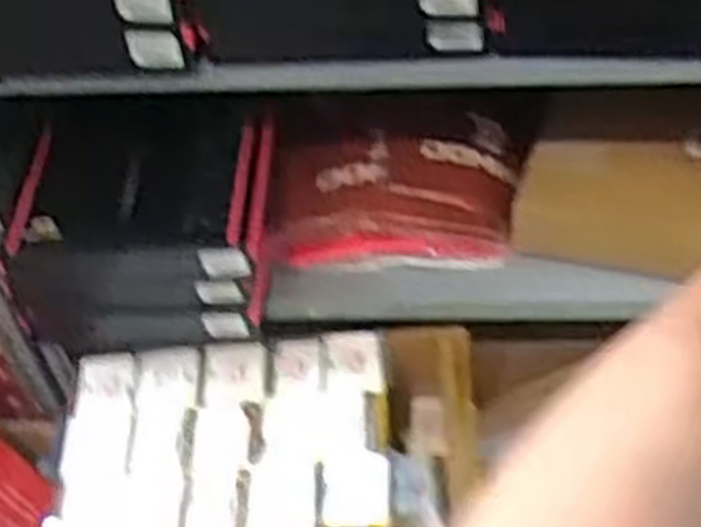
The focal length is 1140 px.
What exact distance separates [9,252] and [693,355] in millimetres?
878

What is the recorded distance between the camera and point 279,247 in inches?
47.81

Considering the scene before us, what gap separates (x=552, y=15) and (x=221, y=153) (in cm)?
48.2

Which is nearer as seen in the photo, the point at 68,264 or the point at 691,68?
the point at 691,68

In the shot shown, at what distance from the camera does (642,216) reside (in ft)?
3.89

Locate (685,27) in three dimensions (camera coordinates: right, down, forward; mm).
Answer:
(273, -192, 914)

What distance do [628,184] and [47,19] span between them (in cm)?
59.0

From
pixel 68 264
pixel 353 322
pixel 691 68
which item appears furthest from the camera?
pixel 353 322

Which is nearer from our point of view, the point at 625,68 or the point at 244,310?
the point at 625,68

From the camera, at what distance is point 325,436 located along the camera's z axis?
3.787 feet

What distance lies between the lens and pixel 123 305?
1.19 metres

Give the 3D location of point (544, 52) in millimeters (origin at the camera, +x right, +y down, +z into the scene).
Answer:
(163, -176, 949)

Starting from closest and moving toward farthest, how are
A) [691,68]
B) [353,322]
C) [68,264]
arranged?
[691,68] → [68,264] → [353,322]

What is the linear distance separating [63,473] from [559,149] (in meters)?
0.61

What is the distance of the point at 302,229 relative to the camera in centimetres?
121.3

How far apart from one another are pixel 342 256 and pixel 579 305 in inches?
10.21

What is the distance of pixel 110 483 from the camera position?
1153 mm

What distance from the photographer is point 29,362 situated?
1.39 metres

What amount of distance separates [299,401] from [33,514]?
1.226 feet

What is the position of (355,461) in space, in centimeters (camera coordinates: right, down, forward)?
(0.6, 19.8, 112.9)

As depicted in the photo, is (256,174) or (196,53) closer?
(196,53)

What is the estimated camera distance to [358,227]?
47.87 inches
